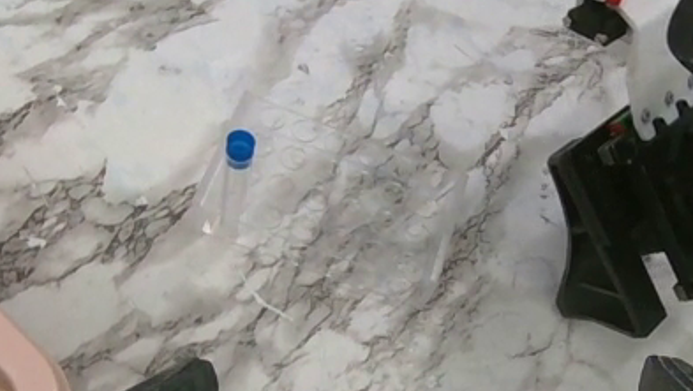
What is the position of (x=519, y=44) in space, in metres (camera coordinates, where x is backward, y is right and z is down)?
(-0.537, 0.122, -0.105)

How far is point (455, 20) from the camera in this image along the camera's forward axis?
0.54 metres

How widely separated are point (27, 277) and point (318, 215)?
0.494 ft

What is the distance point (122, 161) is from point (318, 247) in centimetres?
11.6

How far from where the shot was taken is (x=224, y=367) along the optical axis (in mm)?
396

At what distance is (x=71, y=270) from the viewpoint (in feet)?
1.35

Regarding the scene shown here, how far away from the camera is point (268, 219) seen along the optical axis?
1.447ft

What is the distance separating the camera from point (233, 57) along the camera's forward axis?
1.615 ft

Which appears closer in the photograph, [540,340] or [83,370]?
[83,370]

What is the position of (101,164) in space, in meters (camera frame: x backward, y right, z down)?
(-0.442, -0.130, -0.015)

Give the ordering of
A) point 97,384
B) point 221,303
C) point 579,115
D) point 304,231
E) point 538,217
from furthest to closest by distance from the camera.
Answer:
point 579,115
point 538,217
point 304,231
point 221,303
point 97,384

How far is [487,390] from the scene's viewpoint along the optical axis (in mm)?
409

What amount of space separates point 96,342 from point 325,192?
14.7 cm

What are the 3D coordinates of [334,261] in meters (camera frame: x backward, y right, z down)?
(-0.434, -0.006, 0.038)

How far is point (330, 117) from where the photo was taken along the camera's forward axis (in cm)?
48.2

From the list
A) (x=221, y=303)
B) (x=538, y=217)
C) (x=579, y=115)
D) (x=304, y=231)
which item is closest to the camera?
(x=221, y=303)

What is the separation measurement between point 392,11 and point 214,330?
9.93 inches

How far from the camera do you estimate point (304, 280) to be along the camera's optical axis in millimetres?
426

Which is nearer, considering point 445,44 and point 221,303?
point 221,303

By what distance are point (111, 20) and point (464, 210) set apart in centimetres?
23.8

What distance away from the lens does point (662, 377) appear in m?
0.12

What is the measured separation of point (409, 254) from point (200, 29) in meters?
0.19

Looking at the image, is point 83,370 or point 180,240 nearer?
point 83,370
